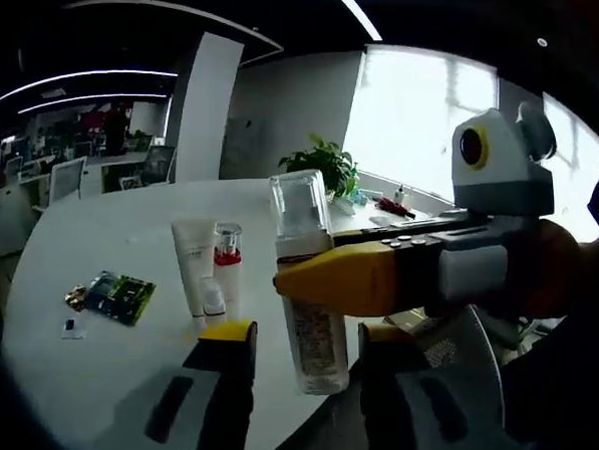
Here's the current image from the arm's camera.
depth at point <229, 146> ... 3.64 m
farther target (point <167, 357>, point <212, 153>) ... point <212, 153>
distance point <167, 357> to point <229, 146> ... 3.98 m
camera depth of point <180, 192> ... 0.91 m
range to point <188, 251> ... 0.23 m
